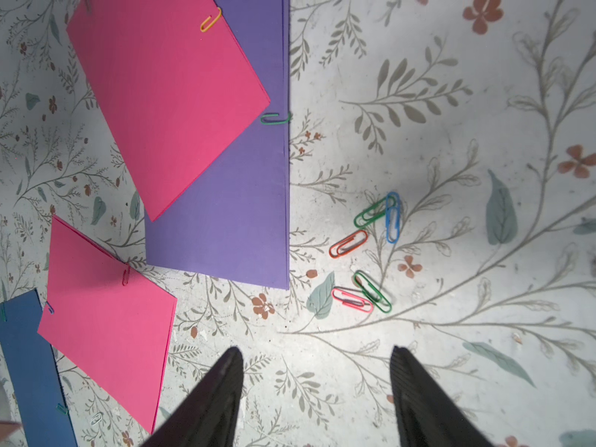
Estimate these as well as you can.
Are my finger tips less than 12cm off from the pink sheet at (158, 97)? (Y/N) N.
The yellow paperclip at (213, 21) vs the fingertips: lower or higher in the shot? Higher.
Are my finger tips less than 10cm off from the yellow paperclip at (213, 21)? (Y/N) N.
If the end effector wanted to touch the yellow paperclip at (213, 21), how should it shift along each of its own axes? Left: 7.8cm, then up: 12.6cm, then forward: 15.6cm.
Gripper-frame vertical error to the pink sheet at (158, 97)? Up: 8.0cm.
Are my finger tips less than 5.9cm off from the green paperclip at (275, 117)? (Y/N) N.
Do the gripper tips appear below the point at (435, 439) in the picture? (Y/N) N.
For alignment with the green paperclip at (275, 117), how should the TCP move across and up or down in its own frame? Left: 3.1cm, then up: 7.0cm.
